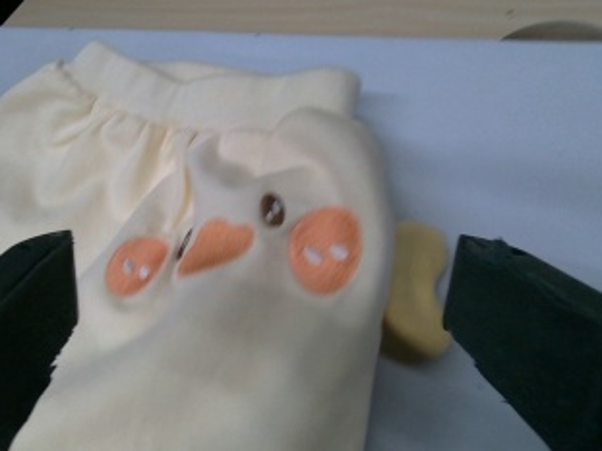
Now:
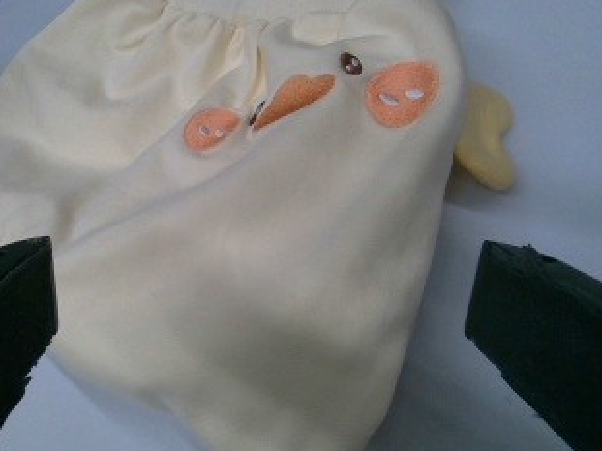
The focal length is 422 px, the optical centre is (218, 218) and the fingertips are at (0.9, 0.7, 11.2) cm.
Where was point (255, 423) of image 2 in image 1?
out of view
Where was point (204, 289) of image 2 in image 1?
out of view
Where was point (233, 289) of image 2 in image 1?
out of view
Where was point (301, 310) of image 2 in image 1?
out of view
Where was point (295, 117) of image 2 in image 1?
[216, 274]
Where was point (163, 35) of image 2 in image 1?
[93, 137]
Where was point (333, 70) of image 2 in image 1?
[253, 222]
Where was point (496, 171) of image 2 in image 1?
[430, 337]
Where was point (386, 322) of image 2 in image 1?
out of view
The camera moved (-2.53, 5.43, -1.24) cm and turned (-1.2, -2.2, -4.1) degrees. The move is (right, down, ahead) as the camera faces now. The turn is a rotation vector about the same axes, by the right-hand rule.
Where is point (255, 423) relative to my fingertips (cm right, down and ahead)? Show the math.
Match in image 1: out of view, so can't triangulate
Depth by eye ~ 12.6 cm
Right of the camera = (x - centre x) * depth / focal length = (255 - 218) * 12.6 / 422 = 1.1 cm
Down from the camera = (y - centre y) * depth / focal length = (423 - 218) * 12.6 / 422 = 6.1 cm
Offset = (right, down, depth) - fingertips = (1.1, 6.1, 12.6) - (0.9, 0.7, 11.2) = (0.2, 5.4, 1.4) cm
Would closing now pinch that exact spot? no
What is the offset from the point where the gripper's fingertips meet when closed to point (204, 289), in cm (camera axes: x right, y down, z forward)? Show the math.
Match in image 1: out of view, so can't triangulate
Depth by eye ~ 13.5 cm
Right of the camera = (x - centre x) * depth / focal length = (204 - 218) * 13.5 / 422 = -0.4 cm
Down from the camera = (y - centre y) * depth / focal length = (289 - 218) * 13.5 / 422 = 2.3 cm
Offset = (right, down, depth) - fingertips = (-0.4, 2.3, 13.5) - (0.9, 0.7, 11.2) = (-1.3, 1.6, 2.3) cm
Would closing now pinch that exact spot? no
